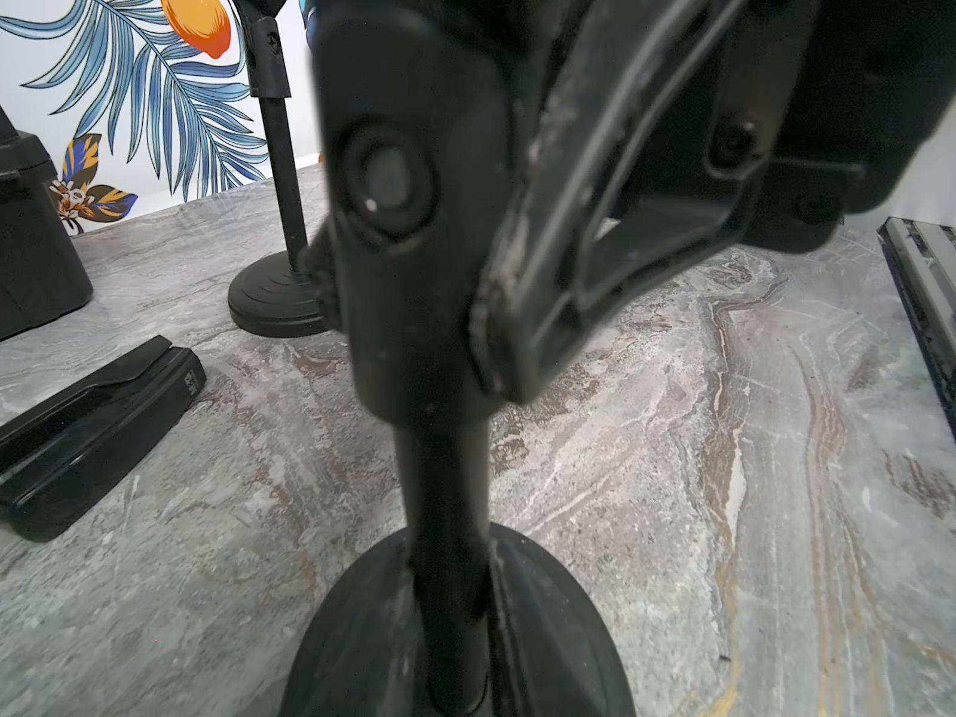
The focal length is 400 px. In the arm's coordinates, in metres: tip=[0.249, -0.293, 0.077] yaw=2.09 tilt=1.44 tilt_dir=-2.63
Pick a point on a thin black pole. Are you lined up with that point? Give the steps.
Thin black pole: pixel (457, 533)
Where the gripper would land if lowered straight down: (456, 683)
Gap right in the picture ~ 0.000 m
Gap up in the picture ~ -0.014 m (measured parallel to the ground, though from here the point appears above the landing spot)
Picture right, in the arm's axes = (cos(yaw), sin(yaw)) = (cos(2.09), sin(2.09)) = (-0.496, 0.868)
Picture up, in the arm's axes = (-sin(yaw), cos(yaw)) = (-0.868, -0.496)
Move = gap right * picture right + gap up * picture up = 0.000 * (-0.496, 0.868) + (-0.014) * (-0.868, -0.496) = (0.012, 0.007) m
Goal = tip + move = (0.249, -0.293) + (0.012, 0.007) = (0.261, -0.286) m
Length of the move = sqrt(0.012**2 + 0.007**2) = 0.014 m
Lined up (within 0.02 m)? 0.014 < 0.02, so yes
